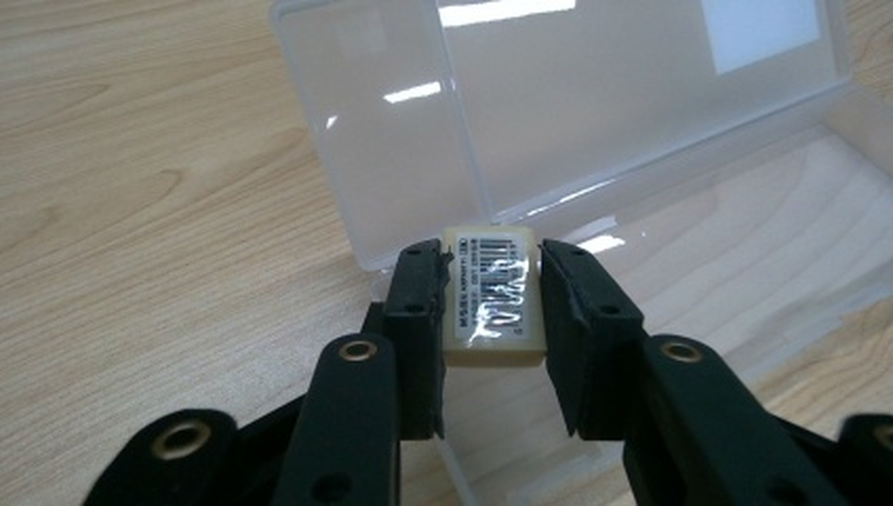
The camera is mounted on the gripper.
the barcode label at column 491, row 256 physical width (inches)	0.6
